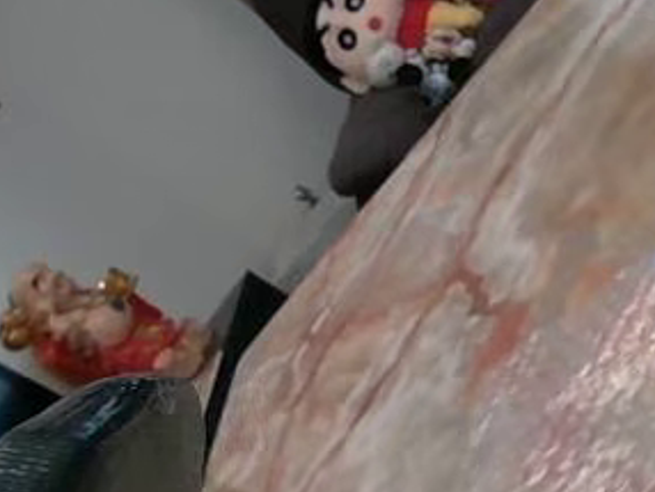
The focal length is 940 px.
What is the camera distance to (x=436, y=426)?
0.460 metres

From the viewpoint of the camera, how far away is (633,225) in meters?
0.404

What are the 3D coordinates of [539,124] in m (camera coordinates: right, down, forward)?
(0.133, -0.075, 0.588)

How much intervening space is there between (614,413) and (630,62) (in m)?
0.256

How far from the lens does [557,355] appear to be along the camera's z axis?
0.392m

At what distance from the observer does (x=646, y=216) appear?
0.398 meters

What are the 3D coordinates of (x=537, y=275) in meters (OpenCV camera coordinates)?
(0.104, 0.015, 0.460)

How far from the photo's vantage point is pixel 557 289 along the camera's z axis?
1.414 ft

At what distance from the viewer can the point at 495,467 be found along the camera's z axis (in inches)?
15.05

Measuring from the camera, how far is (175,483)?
0.094 meters

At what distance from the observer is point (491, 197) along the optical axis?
0.585 meters

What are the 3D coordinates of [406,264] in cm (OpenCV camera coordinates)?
(5.6, 1.4, 65.4)

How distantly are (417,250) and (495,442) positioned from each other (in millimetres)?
269

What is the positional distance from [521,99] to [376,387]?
230mm

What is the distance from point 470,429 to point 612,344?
0.093 metres

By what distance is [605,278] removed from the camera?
1.300 feet
